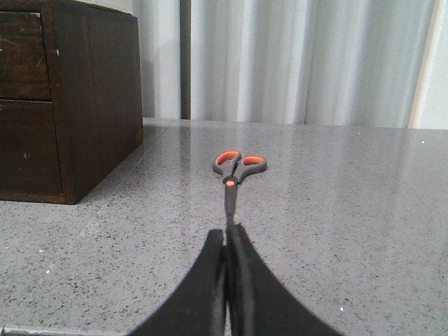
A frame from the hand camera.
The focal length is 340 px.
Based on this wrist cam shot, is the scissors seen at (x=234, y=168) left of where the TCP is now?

no

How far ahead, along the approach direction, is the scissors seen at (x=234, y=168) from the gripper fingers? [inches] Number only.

14.1

